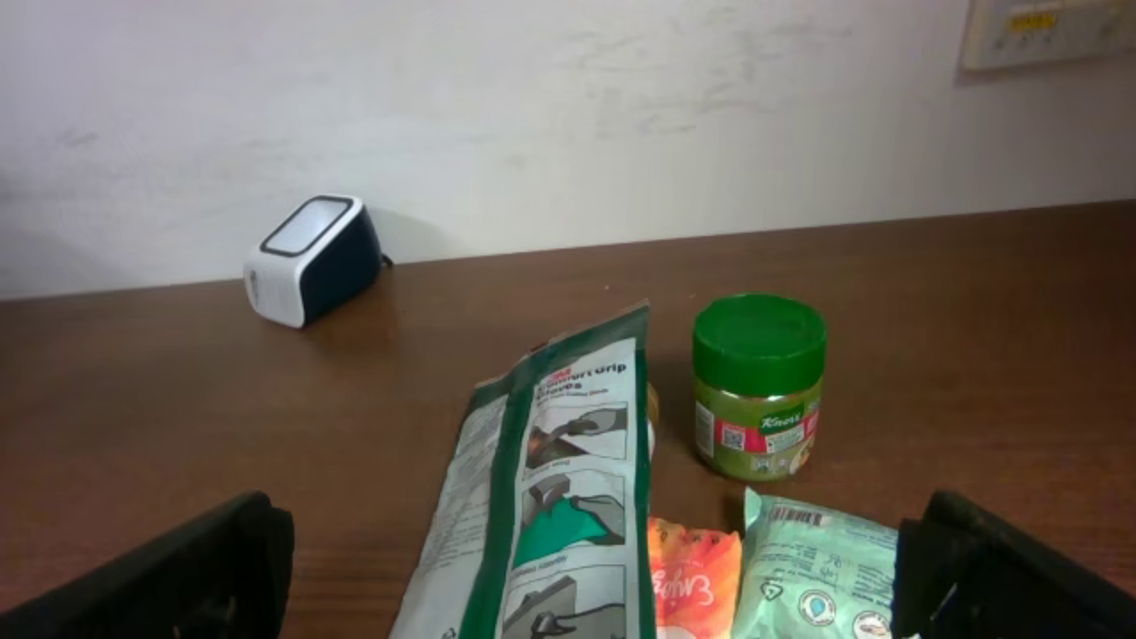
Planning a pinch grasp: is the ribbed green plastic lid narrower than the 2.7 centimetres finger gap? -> no
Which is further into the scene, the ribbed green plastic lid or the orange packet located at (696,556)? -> the ribbed green plastic lid
